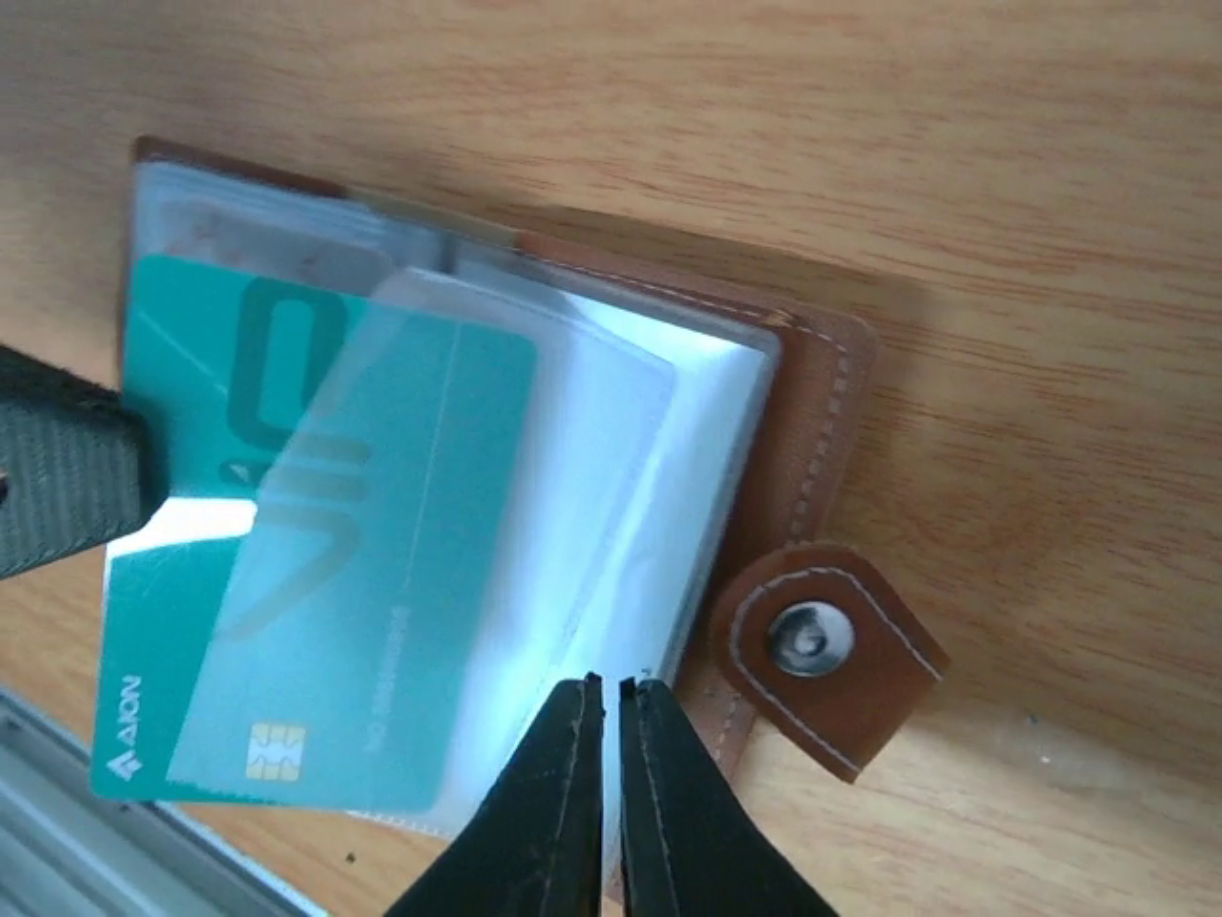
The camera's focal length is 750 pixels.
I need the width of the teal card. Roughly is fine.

approximately 5 centimetres

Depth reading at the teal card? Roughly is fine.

approximately 11 centimetres

